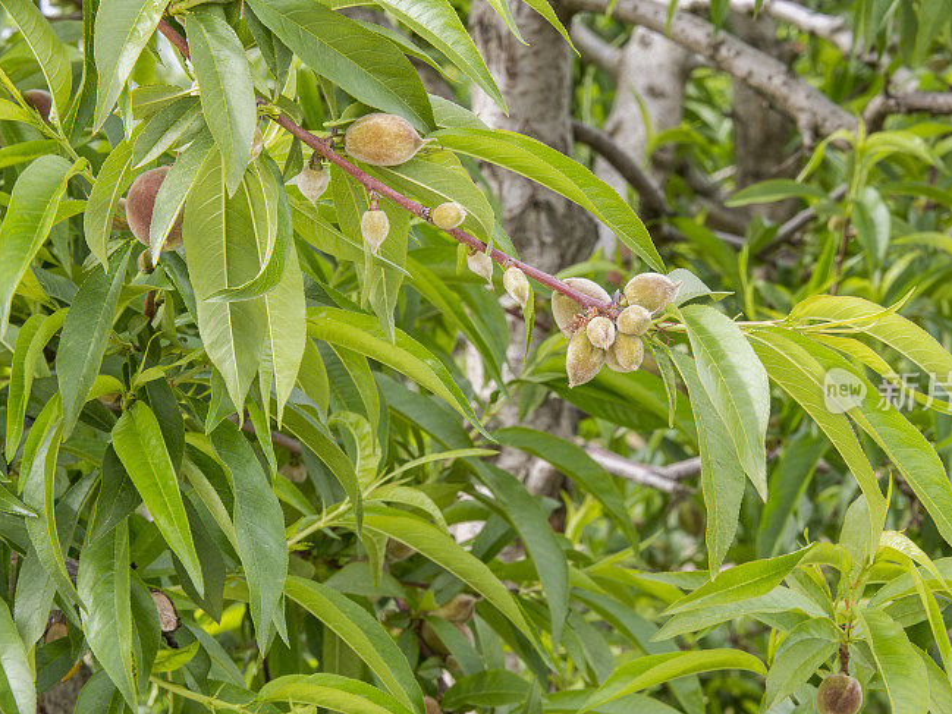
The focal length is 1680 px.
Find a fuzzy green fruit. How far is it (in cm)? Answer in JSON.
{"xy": [383, 140], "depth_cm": 74.3}
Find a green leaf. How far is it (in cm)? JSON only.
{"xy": [222, 270], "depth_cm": 73.9}
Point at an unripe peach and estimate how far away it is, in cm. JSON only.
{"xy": [147, 207], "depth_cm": 78.3}
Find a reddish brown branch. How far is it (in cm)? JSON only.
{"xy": [396, 195], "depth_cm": 76.8}
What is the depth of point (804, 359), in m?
0.791
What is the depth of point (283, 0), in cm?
73.1
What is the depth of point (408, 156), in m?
0.751
